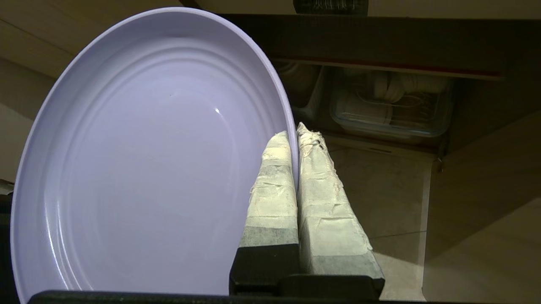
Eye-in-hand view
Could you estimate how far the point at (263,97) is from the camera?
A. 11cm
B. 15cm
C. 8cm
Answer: B. 15cm
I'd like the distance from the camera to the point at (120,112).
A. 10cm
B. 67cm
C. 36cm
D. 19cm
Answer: D. 19cm
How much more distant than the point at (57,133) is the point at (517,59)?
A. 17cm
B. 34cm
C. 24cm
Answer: C. 24cm
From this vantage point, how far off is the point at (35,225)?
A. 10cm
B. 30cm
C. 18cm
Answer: C. 18cm
